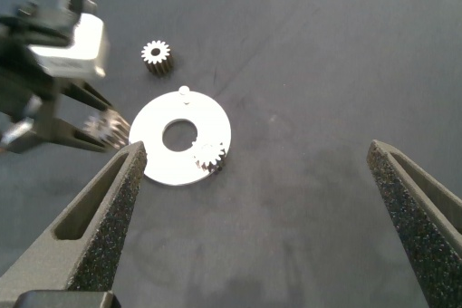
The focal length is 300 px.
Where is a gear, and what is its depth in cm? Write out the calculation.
Location: (156, 55)
Endpoints: (150, 43), (165, 73)
Apparent size = sqrt((165 - 150)**2 + (73 - 43)**2) = 34 px
Physical size ~ 4.9 cm
Depth = focal length * physical size / apparent size = 300 * 4.9 / 34 = 43.2 cm
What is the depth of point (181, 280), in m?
0.341
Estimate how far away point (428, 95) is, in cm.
40.6
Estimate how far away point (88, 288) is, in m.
0.074
